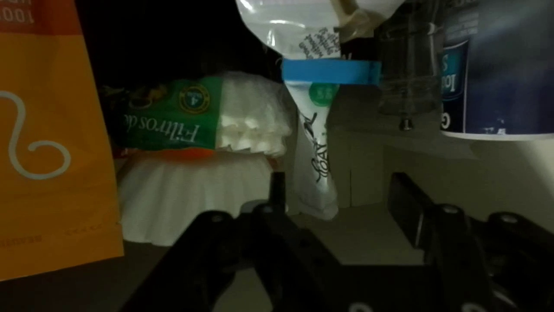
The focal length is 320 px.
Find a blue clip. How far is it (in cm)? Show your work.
Pixel: (330, 71)
Endpoints: (281, 69), (380, 73)
Span in pixels = √((380 - 281)² + (73 - 69)²) = 99 px
True span ≈ 6.3 cm
Depth = focal length × true span / span in pixels = 320 × 6.3 / 99 = 20.4 cm
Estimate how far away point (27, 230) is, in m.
0.16
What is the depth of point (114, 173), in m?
0.18
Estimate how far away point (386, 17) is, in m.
0.18
